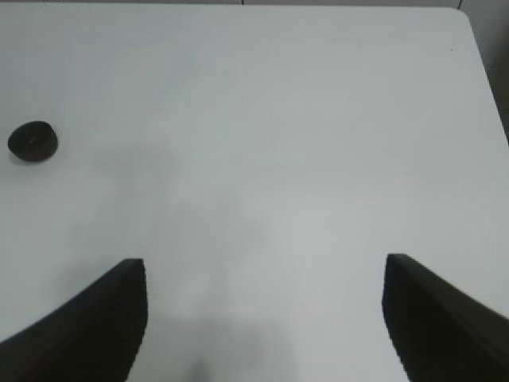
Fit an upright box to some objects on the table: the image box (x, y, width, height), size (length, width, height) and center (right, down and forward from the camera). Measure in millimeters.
1. black round object: [8, 121, 50, 41], [47, 46, 23], [-246, -54, 453] mm

